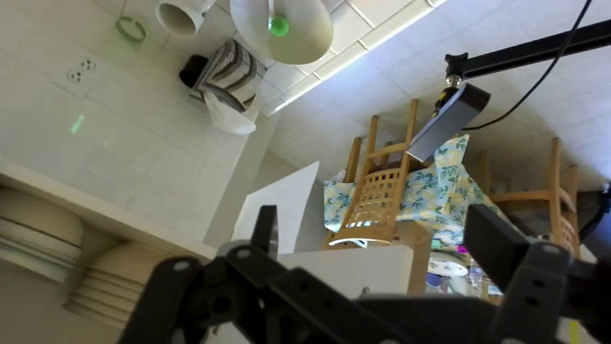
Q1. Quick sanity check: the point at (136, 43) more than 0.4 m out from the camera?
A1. Yep.

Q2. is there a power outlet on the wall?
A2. Yes, there is.

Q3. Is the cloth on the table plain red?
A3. No, it's a pale cloth with a blue and yellow floral pattern.

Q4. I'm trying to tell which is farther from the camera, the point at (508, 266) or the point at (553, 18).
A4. Looks like the point at (553, 18).

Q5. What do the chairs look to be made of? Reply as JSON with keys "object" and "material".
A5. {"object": "chairs", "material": "wood"}

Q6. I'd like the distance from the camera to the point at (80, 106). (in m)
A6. Looks like 0.769 m.

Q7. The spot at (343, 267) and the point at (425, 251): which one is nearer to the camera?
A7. the spot at (343, 267)

